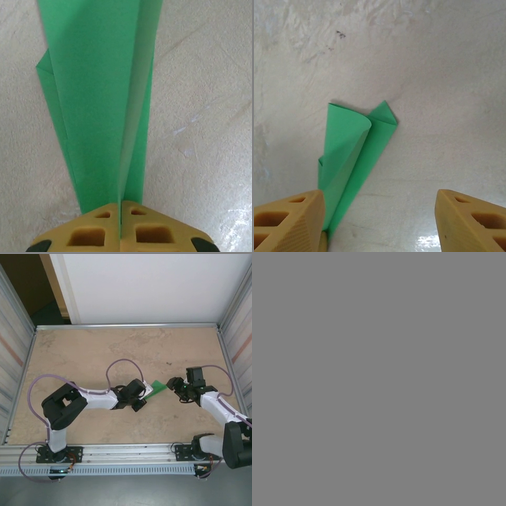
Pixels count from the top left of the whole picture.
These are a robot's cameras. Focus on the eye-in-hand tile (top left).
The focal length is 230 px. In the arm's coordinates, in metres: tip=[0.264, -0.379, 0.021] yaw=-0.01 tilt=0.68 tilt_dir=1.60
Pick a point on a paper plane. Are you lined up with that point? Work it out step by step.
Paper plane: at (100, 97)
Spot straight below the gripper: (119, 210)
Offset right in the image ≈ -0.010 m
Offset up in the image ≈ 0.051 m
Image right, in the arm's axes = (cos(yaw), sin(yaw)) = (cos(-0.01), sin(-0.01)) = (1.000, -0.010)
Image up, in the arm's axes = (-sin(yaw), cos(yaw)) = (0.010, 1.000)
Move = offset right · image right + offset up · image up = -0.010 · (1.000, -0.010) + 0.051 · (0.010, 1.000) = (-0.009, 0.051) m
Goal = tip + move = (0.264, -0.379) + (-0.009, 0.051) = (0.255, -0.328) m
Distance to move = √((-0.009)² + 0.051²) = 0.052 m
Lined up (within 0.02 m)? 0.052 ≥ 0.02, so no
